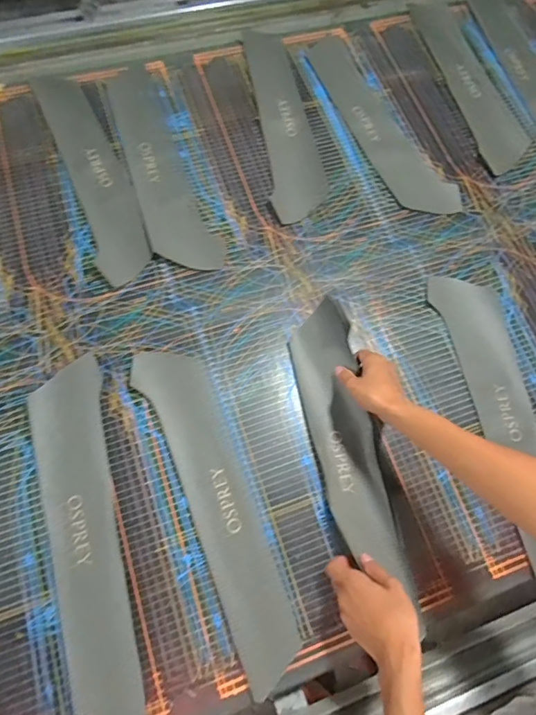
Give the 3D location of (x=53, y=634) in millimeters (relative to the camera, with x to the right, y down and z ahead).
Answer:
(-266, 345, 547)

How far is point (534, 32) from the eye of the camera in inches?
37.76

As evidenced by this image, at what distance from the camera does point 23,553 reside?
0.577 meters

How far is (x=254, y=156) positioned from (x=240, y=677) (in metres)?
0.802

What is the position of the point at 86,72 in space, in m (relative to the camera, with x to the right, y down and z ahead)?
(-0.354, -0.554, 0.857)

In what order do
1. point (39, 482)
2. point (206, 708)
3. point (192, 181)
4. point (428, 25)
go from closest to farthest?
point (206, 708)
point (39, 482)
point (192, 181)
point (428, 25)

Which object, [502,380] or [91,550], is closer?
[91,550]

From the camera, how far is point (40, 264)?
717 mm

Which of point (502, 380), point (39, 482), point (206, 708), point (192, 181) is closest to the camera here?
point (206, 708)

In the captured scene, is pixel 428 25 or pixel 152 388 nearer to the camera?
pixel 152 388

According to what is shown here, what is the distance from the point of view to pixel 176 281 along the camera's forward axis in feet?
2.337

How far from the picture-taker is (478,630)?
0.588 meters

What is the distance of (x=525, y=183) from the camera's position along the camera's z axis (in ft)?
2.723

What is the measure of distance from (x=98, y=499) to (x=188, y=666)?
23.7 centimetres

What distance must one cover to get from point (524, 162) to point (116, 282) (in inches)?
30.92

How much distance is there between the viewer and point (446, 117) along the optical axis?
86.3 centimetres

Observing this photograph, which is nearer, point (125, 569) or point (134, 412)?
point (125, 569)

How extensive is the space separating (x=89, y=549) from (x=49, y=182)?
0.601 meters

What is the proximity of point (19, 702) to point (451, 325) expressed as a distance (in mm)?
776

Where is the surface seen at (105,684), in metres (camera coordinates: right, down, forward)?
(-0.195, 0.393, 0.529)

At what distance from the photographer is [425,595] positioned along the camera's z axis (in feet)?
1.920

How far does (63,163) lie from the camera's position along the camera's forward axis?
0.769 metres

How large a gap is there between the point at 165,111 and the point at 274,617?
2.796 feet
